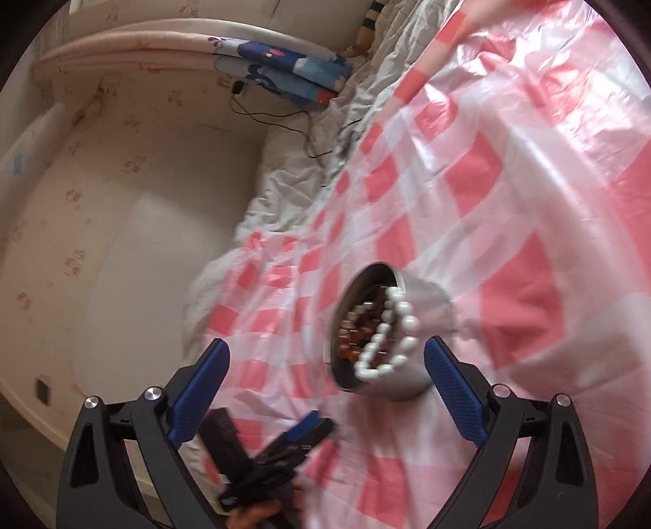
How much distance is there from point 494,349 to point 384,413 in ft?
0.341

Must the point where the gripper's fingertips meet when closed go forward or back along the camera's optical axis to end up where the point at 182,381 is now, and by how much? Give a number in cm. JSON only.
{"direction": "back", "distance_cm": 5.4}

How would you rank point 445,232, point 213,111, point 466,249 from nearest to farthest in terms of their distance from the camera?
1. point 466,249
2. point 445,232
3. point 213,111

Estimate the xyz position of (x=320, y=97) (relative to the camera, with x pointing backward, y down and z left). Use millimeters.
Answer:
(-662, -564, 22)

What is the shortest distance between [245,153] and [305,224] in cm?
71.0

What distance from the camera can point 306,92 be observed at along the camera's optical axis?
2.143ft

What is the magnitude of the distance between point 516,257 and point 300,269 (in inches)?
16.02

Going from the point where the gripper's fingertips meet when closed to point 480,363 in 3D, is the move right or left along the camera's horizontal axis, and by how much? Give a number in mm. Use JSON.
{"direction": "right", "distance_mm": 84}

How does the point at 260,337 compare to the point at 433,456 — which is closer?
the point at 433,456

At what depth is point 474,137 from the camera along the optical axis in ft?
0.503

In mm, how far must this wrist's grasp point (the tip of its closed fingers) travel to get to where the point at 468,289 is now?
93

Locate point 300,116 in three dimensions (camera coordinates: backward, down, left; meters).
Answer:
(-0.742, -0.536, 0.090)

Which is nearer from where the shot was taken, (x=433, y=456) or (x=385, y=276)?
(x=433, y=456)

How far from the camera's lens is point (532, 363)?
8.0 centimetres

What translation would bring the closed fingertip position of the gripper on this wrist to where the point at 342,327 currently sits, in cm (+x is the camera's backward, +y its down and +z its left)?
(-8.8, 1.2, -1.3)

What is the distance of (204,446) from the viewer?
18.9 centimetres

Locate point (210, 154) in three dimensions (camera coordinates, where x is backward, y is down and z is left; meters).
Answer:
(-1.008, -0.564, 0.557)

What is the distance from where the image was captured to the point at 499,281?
0.115 m

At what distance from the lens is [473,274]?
0.140 meters

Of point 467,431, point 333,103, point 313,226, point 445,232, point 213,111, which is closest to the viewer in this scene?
point 467,431

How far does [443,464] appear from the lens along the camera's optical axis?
99 mm

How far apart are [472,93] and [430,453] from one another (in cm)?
28.7

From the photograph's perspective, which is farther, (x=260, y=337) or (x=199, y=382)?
(x=260, y=337)

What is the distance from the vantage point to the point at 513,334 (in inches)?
3.81

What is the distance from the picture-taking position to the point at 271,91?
0.824 metres

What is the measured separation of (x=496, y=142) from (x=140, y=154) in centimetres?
134.7

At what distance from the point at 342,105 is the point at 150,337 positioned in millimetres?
962
